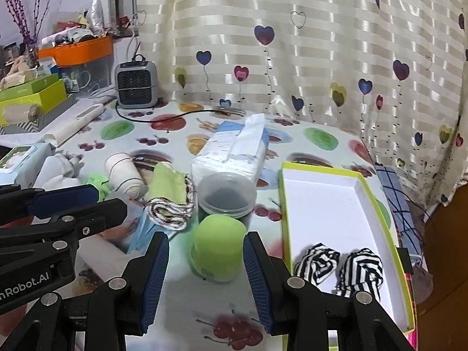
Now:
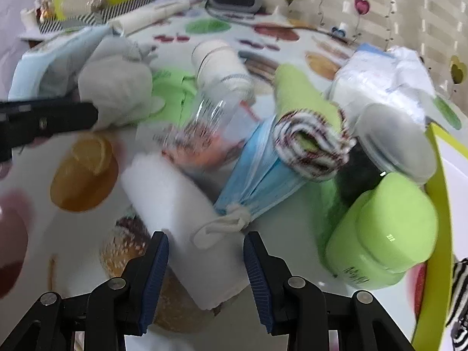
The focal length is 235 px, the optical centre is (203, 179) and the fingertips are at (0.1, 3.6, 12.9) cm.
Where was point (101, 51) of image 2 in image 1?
[46, 168]
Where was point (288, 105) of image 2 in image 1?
[150, 195]
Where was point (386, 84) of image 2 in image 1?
[222, 157]
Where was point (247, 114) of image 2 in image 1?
[134, 204]
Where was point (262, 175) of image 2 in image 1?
[145, 233]
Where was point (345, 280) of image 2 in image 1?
[209, 279]
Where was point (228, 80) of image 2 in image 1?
[125, 183]
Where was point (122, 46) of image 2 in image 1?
[60, 163]
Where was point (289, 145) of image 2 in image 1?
[156, 215]
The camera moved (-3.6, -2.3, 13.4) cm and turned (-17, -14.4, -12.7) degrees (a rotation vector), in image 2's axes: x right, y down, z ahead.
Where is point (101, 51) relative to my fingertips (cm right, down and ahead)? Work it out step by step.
Match in image 1: (46, 168)
Lens distortion: too large to triangulate
Estimated depth ≈ 22.3 cm
Right of the camera ≈ -11.8 cm
Down from the camera ≈ -14.8 cm
From the fingertips = (right, down, depth) − fingertips = (-11.8, -14.8, 22.3) − (0.1, 3.6, 12.9) = (-11.9, -18.4, 9.4) cm
Would the fingertips close on that exact spot? no
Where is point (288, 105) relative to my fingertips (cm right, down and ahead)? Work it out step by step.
Match in image 1: (150, 195)
Lens distortion: too large to triangulate
Estimated depth ≈ 12.3 cm
Right of the camera ≈ 4.8 cm
Down from the camera ≈ -4.2 cm
From the fingertips = (right, down, depth) − fingertips = (4.8, -4.2, 12.3) − (0.1, 3.6, 12.9) = (4.7, -7.8, -0.6) cm
Would the fingertips close on that exact spot? no
